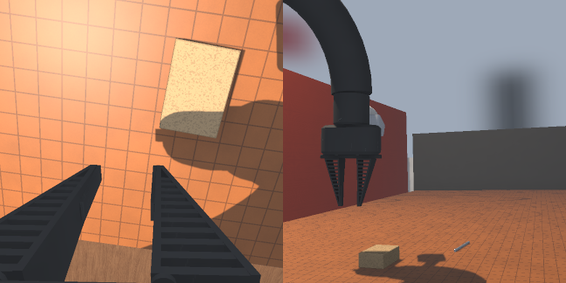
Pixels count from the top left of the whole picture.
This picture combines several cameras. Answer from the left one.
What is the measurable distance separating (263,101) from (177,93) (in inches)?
2.79

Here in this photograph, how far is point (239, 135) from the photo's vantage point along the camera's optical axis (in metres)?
0.220

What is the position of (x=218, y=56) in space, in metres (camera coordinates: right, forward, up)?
(0.050, 0.179, 0.055)

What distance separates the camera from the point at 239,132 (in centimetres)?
21.9

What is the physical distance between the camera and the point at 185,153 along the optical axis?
9.06 inches

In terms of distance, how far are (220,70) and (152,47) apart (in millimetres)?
53

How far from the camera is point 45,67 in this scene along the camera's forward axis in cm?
21.5

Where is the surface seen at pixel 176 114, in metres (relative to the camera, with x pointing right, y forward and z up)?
(0.024, 0.196, 0.019)

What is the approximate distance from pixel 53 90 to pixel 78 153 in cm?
5.5

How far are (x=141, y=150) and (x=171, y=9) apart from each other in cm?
10.8

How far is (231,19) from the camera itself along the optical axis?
19.1cm

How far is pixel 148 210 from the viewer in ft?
0.834

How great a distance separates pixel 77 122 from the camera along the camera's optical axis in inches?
9.02

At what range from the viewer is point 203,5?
0.621ft
